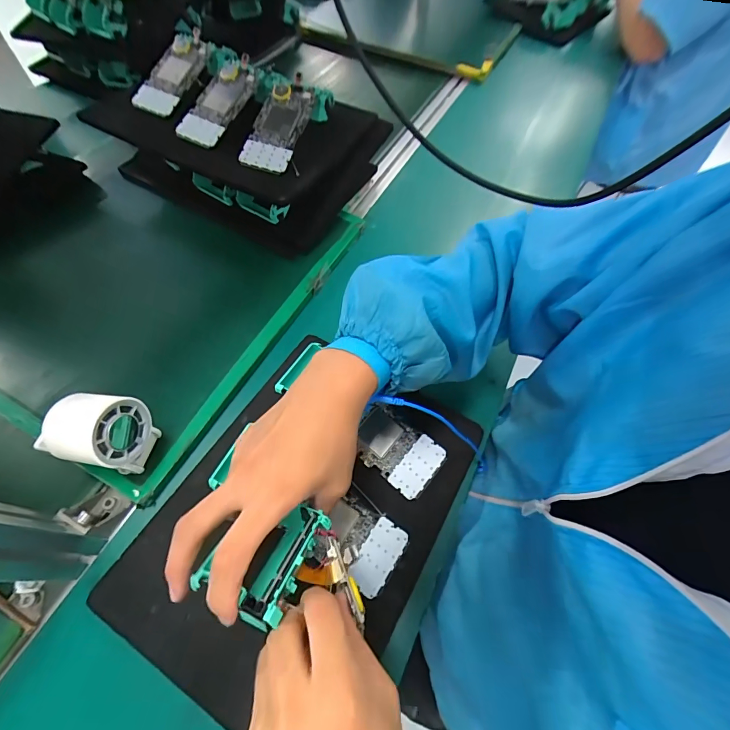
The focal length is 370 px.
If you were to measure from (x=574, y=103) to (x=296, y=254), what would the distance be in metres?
1.45

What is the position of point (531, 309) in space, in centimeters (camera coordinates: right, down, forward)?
(14.2, -4.8, 31.9)

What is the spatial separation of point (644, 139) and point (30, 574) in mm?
1679

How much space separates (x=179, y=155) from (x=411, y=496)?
517 millimetres

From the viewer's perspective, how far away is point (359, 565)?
0.35 metres

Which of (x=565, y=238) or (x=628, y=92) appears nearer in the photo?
(x=565, y=238)

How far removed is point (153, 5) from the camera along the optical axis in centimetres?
75.2

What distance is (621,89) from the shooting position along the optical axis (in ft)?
3.71

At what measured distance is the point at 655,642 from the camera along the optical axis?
0.17 m

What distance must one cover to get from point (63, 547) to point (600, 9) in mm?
2011

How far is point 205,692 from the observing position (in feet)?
1.01

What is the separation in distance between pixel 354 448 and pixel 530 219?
242 mm

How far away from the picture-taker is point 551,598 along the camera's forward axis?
0.24 metres

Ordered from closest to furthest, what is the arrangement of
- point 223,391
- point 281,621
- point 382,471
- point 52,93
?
1. point 281,621
2. point 382,471
3. point 223,391
4. point 52,93

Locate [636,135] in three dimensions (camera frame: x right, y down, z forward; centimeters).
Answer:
(83.9, -70.9, 115.1)

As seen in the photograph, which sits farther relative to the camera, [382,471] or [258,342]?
[258,342]

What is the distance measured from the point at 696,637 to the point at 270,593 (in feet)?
0.66

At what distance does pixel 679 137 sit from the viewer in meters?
1.14

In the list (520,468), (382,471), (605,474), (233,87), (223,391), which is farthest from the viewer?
(233,87)

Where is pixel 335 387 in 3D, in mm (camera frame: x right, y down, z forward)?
(-20, 15, 255)

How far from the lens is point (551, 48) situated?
1.22 meters

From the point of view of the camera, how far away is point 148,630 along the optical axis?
0.32 meters

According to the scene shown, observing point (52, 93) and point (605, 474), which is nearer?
point (605, 474)
